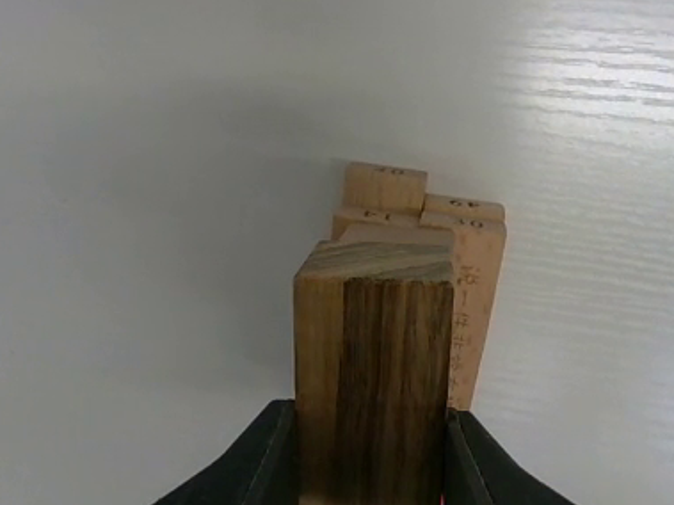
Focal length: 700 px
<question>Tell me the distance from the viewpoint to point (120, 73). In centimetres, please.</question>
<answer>22.9 cm</answer>
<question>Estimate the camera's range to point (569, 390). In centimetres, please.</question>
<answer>23.1 cm</answer>
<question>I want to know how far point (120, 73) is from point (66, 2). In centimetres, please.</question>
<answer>2.5 cm</answer>
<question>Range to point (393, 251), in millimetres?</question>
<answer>149 mm</answer>
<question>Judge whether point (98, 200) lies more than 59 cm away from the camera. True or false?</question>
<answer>false</answer>
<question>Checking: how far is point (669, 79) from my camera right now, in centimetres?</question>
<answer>20.1 cm</answer>
